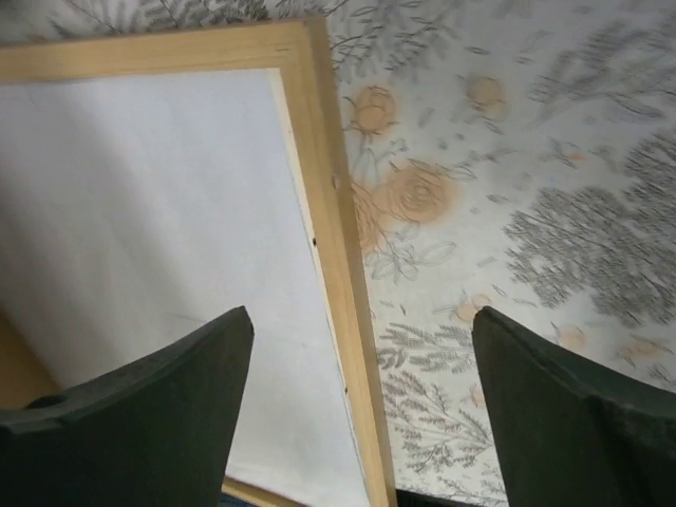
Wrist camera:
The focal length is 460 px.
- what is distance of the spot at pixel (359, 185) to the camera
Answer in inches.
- ~8.1 inches.
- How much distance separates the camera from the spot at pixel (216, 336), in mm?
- ~118 millimetres.
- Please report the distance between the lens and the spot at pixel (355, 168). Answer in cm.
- ~20.2 centimetres.
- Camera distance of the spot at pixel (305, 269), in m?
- ~0.251 metres.
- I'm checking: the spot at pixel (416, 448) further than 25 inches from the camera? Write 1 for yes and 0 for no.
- 0
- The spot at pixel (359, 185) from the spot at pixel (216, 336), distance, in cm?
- ~11.1 centimetres.
